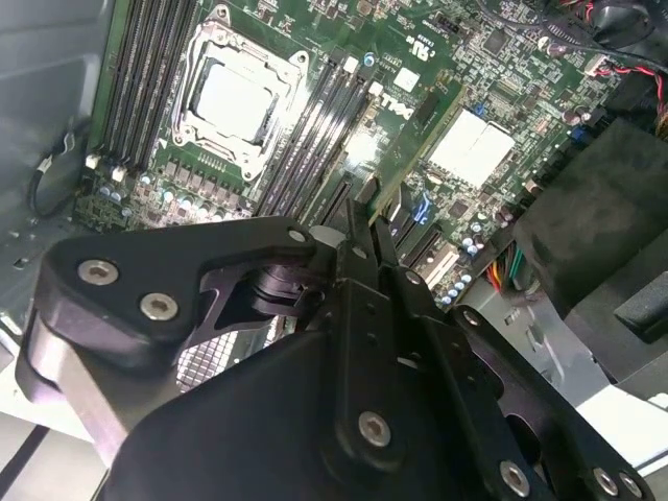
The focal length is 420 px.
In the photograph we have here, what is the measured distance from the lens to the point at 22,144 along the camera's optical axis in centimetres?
24.6

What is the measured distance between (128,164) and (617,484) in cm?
33.2

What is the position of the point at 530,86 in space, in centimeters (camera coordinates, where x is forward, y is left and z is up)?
(26.8, -13.0, 10.6)

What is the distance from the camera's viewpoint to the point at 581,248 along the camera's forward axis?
9.06 inches

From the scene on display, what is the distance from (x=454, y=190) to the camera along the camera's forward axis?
1.024 feet

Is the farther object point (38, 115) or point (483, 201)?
point (483, 201)

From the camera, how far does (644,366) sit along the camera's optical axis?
0.19m

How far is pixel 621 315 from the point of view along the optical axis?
0.668ft

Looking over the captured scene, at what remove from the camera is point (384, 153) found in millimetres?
301

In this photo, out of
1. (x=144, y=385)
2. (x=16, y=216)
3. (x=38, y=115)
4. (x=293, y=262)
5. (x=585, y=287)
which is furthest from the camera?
(x=16, y=216)

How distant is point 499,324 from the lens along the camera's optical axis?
306 millimetres

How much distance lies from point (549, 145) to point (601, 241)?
9.8 cm

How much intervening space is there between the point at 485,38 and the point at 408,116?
66 mm

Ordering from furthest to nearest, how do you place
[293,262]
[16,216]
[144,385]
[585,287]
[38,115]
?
[16,216] → [38,115] → [585,287] → [293,262] → [144,385]

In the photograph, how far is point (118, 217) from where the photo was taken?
34.7cm

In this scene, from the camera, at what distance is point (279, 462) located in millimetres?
61

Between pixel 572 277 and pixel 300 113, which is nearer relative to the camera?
pixel 572 277

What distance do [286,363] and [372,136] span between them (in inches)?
9.49

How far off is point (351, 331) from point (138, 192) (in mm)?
302

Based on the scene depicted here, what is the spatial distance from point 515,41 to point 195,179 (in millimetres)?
239

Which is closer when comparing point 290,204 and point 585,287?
point 585,287

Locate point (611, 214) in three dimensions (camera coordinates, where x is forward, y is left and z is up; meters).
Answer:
(0.221, -0.151, 0.018)

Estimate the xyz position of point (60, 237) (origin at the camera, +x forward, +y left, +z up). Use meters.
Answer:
(0.301, 0.200, 0.007)
